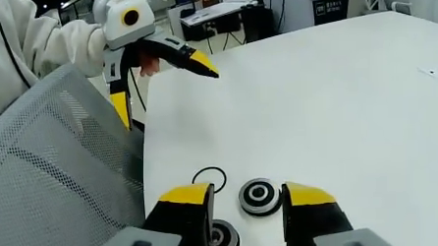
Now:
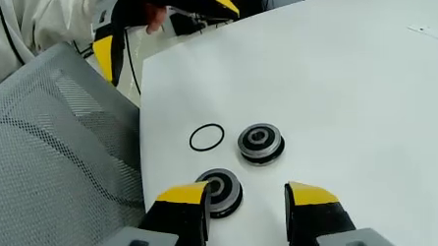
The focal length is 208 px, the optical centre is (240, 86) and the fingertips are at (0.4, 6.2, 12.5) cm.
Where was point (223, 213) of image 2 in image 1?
out of view
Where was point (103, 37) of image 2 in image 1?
[117, 92]
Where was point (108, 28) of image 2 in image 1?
[119, 82]
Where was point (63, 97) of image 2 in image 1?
[69, 120]
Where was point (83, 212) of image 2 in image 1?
[89, 241]
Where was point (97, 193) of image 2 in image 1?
[102, 222]
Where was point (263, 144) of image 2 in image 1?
[263, 201]
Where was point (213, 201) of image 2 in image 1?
out of view
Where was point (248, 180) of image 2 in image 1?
[246, 232]
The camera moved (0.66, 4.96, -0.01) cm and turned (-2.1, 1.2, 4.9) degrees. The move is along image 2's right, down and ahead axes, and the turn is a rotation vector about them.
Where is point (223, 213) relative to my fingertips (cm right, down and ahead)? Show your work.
Same point in image 1: out of view, so can't triangulate
Estimated depth ~ 14.4 cm
Right of the camera ~ -1.4 cm
Down from the camera ~ 10.2 cm
Offset = (right, down, depth) - fingertips = (-1.4, 10.2, 14.4) - (0.4, 6.2, 12.5) = (-1.8, 4.0, 1.9) cm
Is that point where the fingertips would close? no
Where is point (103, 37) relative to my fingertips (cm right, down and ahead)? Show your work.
Same point in image 1: (117, 92)
Lens distortion: too large to triangulate
Estimated depth ~ 14.9 cm
Right of the camera ~ -11.9 cm
Down from the camera ~ -4.2 cm
Offset = (right, down, depth) - fingertips = (-11.9, -4.2, 14.9) - (0.4, 6.2, 12.5) = (-12.3, -10.4, 2.4) cm
Is that point where the fingertips would close? no
